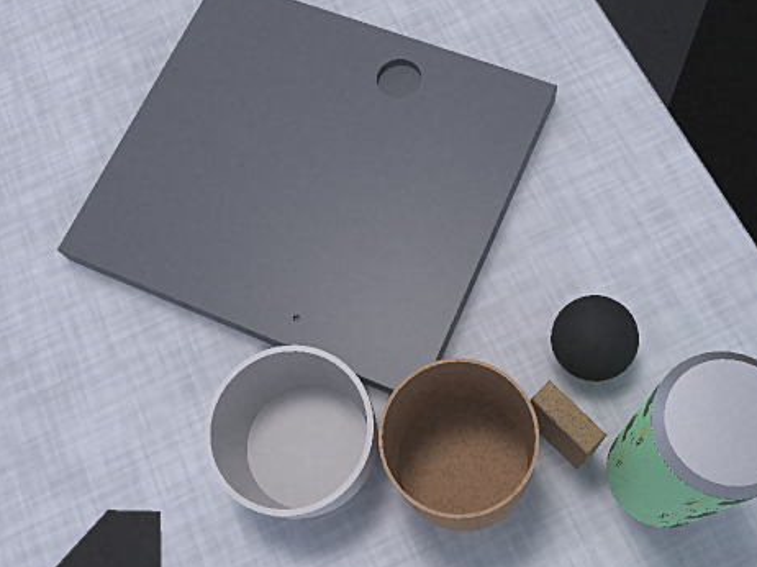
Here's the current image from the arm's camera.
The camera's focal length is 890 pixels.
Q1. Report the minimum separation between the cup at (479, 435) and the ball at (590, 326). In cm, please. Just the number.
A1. 3.3

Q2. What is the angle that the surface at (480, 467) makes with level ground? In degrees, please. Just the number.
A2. 0

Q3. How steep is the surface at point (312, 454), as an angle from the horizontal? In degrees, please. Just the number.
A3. 0

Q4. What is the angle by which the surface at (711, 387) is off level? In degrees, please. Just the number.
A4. 0

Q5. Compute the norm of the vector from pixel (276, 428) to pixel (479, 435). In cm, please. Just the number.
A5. 10.4

